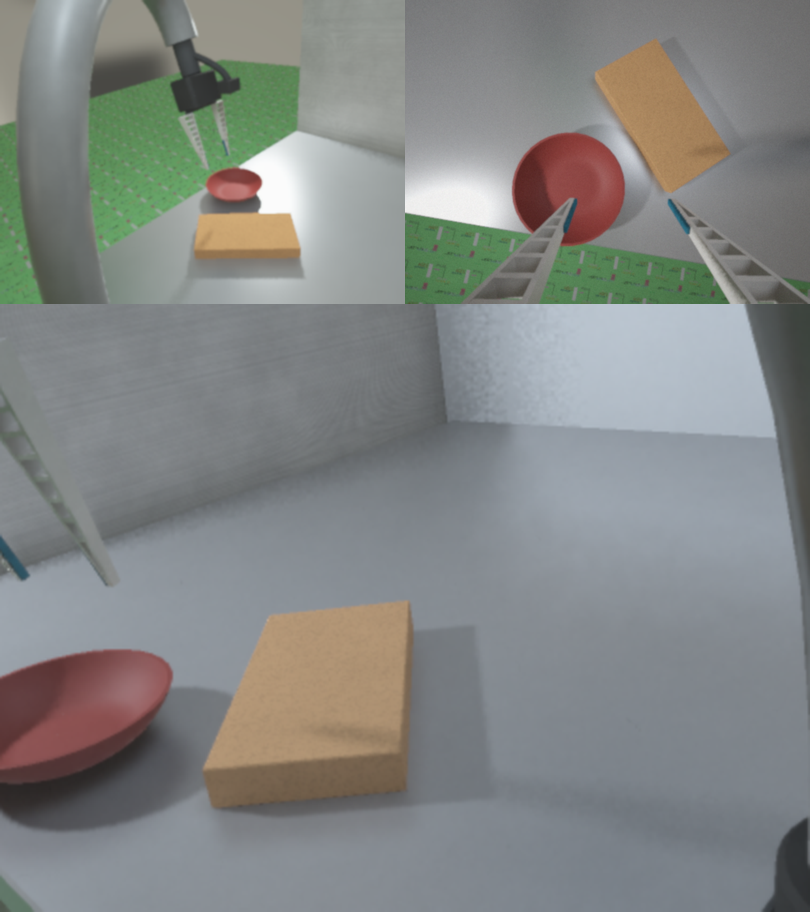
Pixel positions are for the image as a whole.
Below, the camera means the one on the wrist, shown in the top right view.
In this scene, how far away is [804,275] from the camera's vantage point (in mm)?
263

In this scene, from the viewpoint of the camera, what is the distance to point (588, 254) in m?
1.054

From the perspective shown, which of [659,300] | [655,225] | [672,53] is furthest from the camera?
[659,300]

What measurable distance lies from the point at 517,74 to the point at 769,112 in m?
0.378

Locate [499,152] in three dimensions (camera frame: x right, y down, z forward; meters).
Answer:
(-0.147, 0.001, 0.251)

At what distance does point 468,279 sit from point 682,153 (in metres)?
1.338

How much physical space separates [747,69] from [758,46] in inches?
1.77

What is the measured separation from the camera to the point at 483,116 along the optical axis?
0.254m

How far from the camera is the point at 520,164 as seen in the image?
0.729 ft

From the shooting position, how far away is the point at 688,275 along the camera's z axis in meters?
1.079

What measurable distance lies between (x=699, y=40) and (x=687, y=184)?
0.725 feet

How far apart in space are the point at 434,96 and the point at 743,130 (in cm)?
44.3

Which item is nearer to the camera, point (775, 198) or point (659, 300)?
point (775, 198)

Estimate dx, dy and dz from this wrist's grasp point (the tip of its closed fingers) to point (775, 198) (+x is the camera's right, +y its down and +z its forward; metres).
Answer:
(0.234, 0.030, 0.125)

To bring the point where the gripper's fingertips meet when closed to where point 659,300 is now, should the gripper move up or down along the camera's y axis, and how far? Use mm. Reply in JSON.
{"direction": "down", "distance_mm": 812}

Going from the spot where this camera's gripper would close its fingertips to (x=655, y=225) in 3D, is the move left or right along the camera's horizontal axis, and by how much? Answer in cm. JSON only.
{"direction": "right", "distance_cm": 5.5}

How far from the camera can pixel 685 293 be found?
42.10 inches

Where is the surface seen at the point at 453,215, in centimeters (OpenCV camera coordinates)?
(-20.1, 8.3, 24.1)

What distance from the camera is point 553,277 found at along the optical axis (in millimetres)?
1032

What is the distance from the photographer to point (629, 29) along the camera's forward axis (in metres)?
0.279

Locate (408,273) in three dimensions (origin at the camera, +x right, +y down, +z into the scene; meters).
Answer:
(-1.067, 0.651, 0.989)

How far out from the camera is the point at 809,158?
0.914 feet

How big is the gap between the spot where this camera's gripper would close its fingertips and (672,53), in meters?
0.247

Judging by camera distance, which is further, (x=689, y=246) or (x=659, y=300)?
(x=659, y=300)

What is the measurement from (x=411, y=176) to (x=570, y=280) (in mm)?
1054

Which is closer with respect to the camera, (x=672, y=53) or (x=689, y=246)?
(x=689, y=246)

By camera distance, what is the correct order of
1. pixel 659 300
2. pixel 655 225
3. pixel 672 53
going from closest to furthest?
pixel 655 225, pixel 672 53, pixel 659 300
